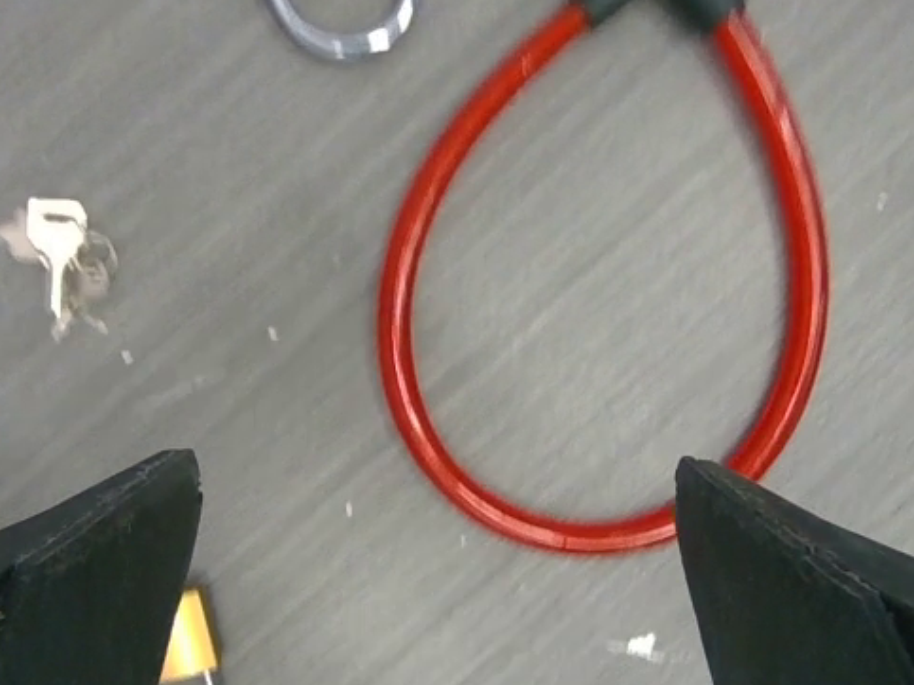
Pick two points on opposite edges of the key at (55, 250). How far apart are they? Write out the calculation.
Real size ≈ 4.5 cm
Opposite edges: (55, 199), (55, 318)
Size in pixels = 318 - 199 = 119 px
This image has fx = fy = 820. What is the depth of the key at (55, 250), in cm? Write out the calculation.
Distance from the camera = focal length × real size / size in pixels = 820 × 4.5 / 119 = 31.0 cm
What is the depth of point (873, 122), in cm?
31.5
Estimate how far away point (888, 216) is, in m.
0.317
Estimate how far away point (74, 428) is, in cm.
30.9
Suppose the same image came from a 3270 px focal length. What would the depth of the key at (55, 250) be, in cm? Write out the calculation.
Distance from the camera = focal length × real size / size in pixels = 3270 × 4.5 / 119 = 123.7 cm
